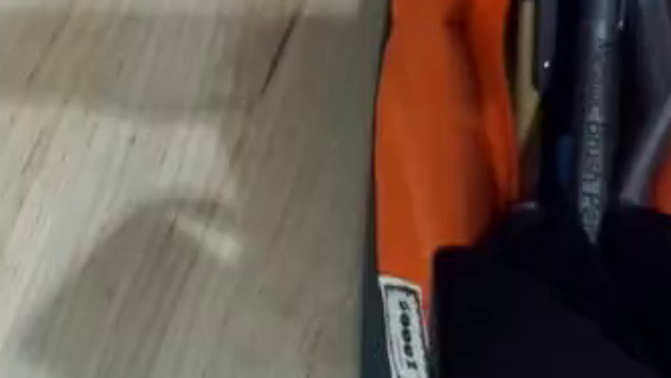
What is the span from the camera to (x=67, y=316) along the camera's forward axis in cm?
25.1

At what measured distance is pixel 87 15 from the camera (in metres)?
0.249

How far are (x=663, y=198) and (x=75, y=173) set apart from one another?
0.186m

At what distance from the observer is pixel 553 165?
0.221 meters

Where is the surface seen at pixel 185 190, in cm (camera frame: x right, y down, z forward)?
(-5.0, 0.0, 25.6)

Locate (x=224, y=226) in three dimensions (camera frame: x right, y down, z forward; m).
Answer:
(-0.038, 0.013, 0.259)

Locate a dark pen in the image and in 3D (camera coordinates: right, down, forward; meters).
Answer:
(593,77), at (0.078, -0.034, 0.214)

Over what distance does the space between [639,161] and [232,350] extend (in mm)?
150

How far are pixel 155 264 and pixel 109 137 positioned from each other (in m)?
0.045

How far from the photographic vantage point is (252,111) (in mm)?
259

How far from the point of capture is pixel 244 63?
258 millimetres

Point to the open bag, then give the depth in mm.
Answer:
(444, 97), 199 mm

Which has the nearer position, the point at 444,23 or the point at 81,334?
the point at 444,23

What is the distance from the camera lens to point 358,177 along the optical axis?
26.6 centimetres

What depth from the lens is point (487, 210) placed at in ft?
0.632

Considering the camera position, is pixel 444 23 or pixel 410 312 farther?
pixel 410 312

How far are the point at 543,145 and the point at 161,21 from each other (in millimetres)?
134

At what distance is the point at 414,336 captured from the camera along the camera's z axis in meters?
0.226

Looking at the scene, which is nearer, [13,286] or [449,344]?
[449,344]
